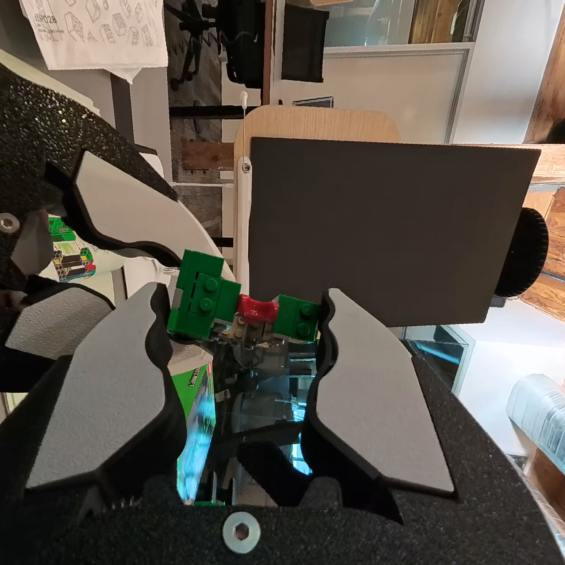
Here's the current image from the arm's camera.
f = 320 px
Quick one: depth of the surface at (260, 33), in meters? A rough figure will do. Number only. 1.53
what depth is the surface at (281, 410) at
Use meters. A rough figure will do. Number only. 4.03
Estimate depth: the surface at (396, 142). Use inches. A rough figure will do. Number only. 19
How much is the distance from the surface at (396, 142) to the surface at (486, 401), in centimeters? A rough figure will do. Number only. 313
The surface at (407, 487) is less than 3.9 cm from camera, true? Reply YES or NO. NO.
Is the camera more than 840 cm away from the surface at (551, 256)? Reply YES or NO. NO.
